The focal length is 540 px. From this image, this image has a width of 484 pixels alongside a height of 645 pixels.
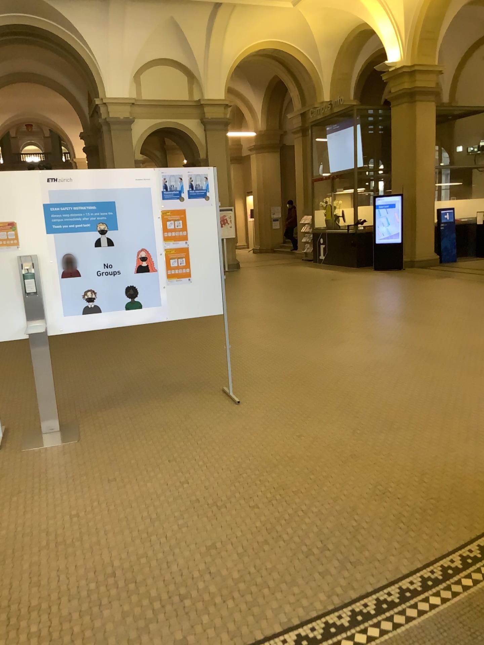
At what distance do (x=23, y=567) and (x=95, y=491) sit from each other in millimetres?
678

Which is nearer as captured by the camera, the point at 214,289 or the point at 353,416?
the point at 353,416

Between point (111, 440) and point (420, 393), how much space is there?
2471mm

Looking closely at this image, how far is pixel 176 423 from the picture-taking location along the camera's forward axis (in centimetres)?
405

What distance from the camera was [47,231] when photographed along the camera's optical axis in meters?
3.89

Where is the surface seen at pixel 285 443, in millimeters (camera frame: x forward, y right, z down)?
(3596, 295, 859)

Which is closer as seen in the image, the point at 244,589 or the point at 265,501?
the point at 244,589

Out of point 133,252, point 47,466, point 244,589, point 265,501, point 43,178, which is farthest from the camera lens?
point 133,252

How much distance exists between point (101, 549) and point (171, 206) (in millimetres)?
2578

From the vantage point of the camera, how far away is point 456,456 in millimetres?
3258

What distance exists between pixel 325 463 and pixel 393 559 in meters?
0.96

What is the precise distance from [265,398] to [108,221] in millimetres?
1881

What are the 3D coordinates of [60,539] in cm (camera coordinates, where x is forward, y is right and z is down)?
(264, -89, 110)

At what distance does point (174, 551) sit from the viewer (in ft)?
8.16

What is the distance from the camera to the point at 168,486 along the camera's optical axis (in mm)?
3104

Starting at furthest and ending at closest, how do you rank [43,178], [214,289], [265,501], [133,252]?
[214,289] > [133,252] > [43,178] > [265,501]

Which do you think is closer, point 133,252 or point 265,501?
point 265,501

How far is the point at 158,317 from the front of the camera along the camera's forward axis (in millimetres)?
4246

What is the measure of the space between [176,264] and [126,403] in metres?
1.26

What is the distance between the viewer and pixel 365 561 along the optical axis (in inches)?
92.2

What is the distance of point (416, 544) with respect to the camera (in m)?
2.44

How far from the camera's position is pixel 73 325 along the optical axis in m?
4.00

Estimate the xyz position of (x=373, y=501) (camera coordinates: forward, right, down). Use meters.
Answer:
(2.83, 0.70, 0.98)
